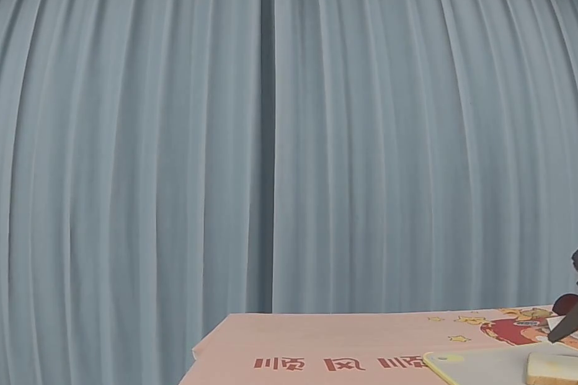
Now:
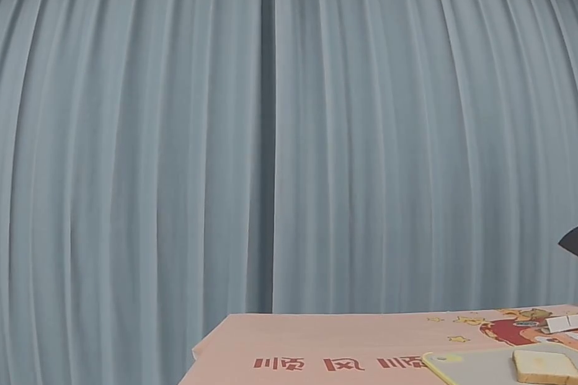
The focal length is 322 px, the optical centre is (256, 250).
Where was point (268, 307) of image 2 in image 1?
[268, 307]
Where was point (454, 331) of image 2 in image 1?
[455, 331]
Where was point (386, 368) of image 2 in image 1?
[386, 368]
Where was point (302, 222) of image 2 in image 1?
[302, 221]
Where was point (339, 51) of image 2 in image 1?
[339, 50]
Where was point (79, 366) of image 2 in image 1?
[78, 366]
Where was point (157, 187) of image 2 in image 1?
[157, 187]
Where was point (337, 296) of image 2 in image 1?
[337, 295]
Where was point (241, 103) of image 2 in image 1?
[241, 102]
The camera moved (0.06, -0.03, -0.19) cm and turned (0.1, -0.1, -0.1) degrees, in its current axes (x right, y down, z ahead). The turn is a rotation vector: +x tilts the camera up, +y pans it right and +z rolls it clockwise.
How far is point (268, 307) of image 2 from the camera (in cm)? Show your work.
Match in image 1: (268, 307)
Lens distortion: small
With the camera's turn undone = (268, 307) rotated by (-0.1, 0.1, 0.1) degrees = (268, 308)
Shift in y = 308 - 307 = 1 px, too small to triangulate
Depth ~ 118.3 cm
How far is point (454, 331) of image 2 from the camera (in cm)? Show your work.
Match in image 1: (455, 331)
Lens distortion: too large to triangulate
Depth ~ 54.8 cm
